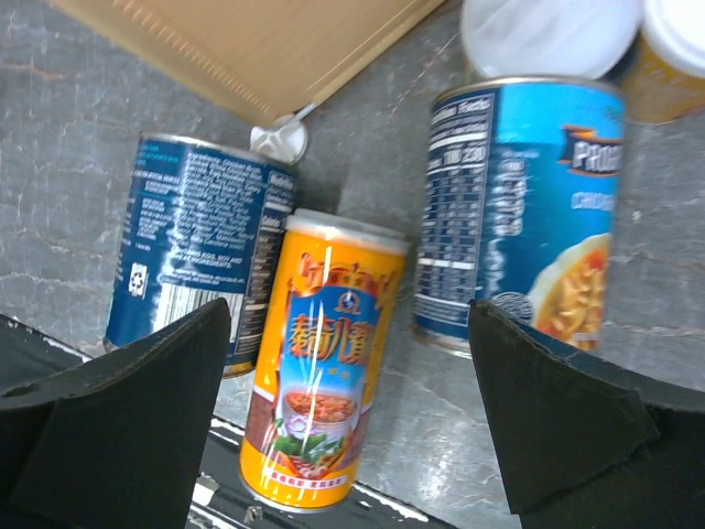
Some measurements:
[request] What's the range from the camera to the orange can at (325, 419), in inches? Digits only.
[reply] 8.0
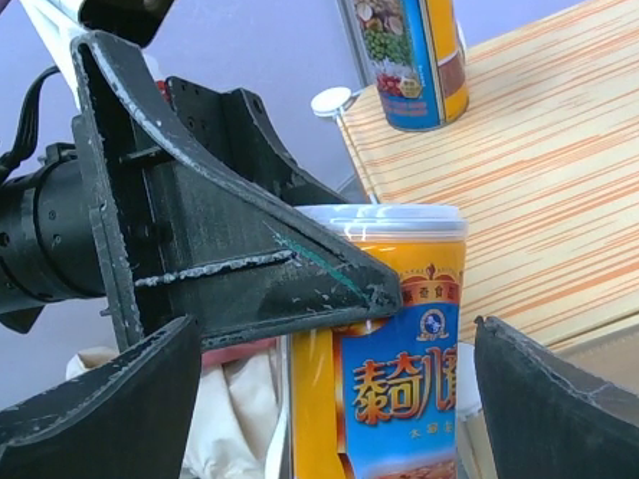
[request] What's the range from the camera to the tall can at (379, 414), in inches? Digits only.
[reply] 6.8
